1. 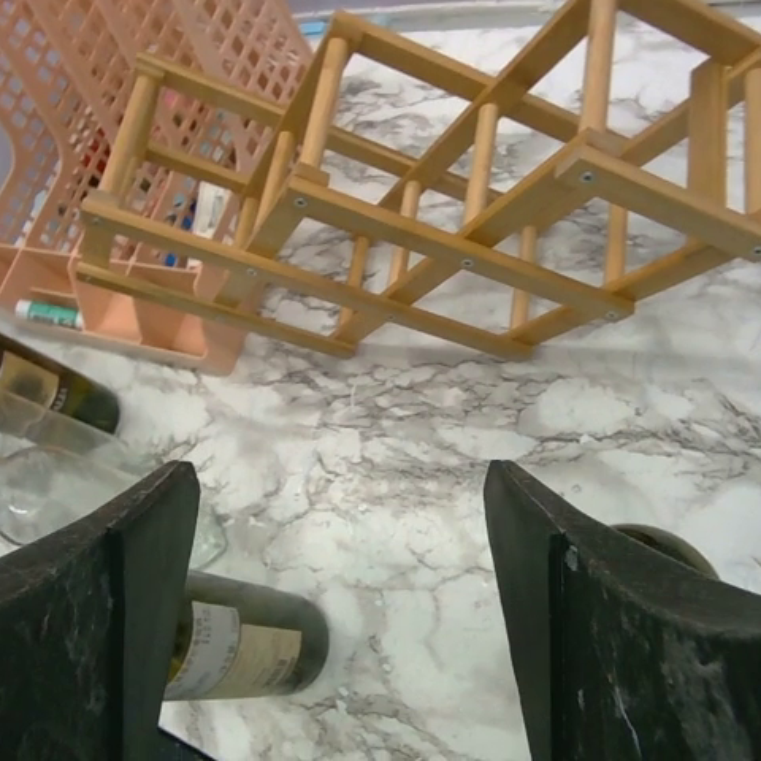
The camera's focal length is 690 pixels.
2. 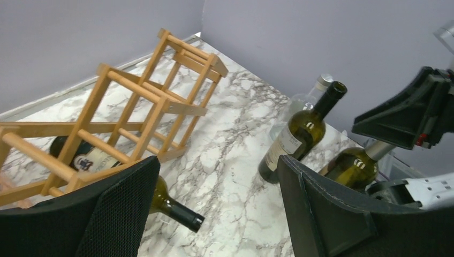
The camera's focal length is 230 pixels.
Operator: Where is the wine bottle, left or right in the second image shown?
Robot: right
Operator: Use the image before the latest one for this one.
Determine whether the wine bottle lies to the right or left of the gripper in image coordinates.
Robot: left
